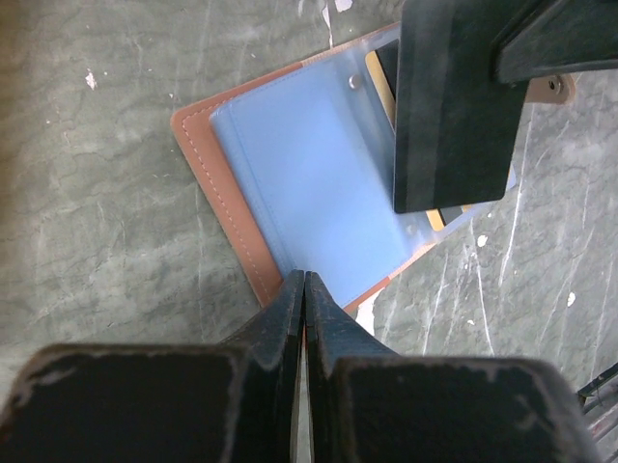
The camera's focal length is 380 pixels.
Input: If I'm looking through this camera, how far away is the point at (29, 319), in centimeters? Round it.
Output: 12 centimeters from the camera.
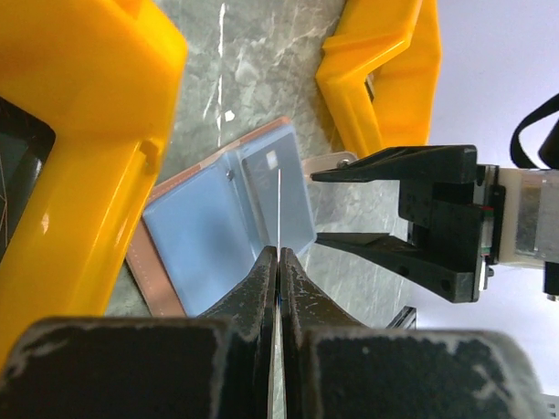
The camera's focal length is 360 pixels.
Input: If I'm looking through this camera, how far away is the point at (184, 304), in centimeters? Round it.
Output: 19 centimeters from the camera.
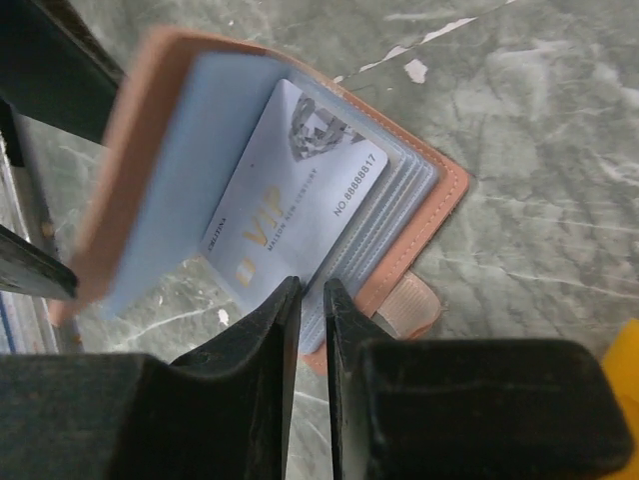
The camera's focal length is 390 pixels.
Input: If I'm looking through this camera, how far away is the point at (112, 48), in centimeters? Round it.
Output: 21 centimeters from the camera.
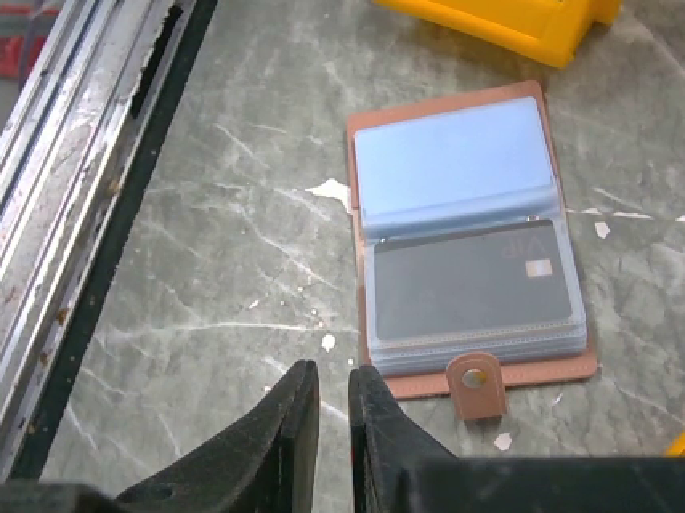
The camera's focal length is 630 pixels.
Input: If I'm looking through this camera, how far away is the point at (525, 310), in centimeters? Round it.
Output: 27 centimeters from the camera.
